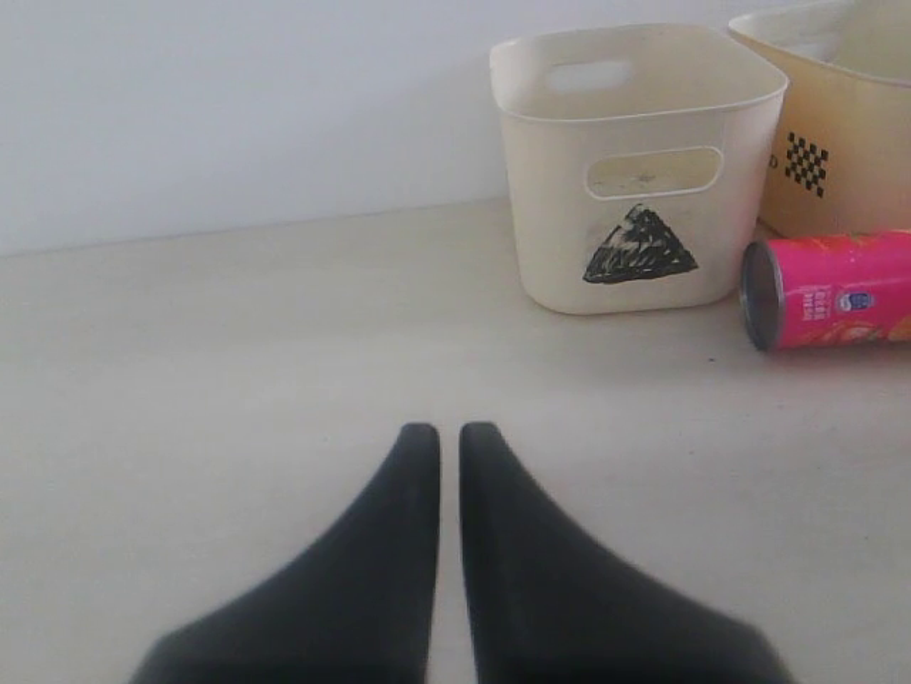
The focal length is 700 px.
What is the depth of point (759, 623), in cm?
28.5
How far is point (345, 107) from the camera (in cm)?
61.7
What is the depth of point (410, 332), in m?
0.489
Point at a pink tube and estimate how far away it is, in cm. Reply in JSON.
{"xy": [833, 289], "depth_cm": 36.7}
